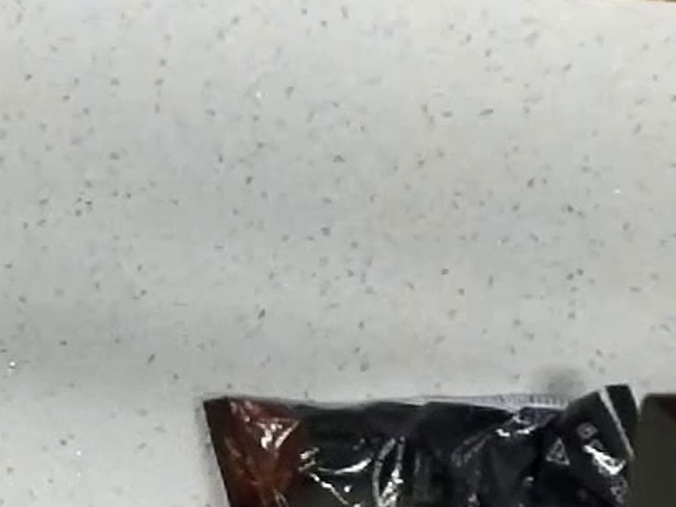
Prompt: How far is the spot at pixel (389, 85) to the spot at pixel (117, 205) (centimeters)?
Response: 9.4

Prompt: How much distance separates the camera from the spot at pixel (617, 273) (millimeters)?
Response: 436

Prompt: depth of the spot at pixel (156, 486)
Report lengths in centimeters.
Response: 42.3

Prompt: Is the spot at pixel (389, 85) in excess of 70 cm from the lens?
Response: no

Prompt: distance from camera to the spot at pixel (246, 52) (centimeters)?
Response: 38.3

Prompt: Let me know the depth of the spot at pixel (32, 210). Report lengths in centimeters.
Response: 38.2

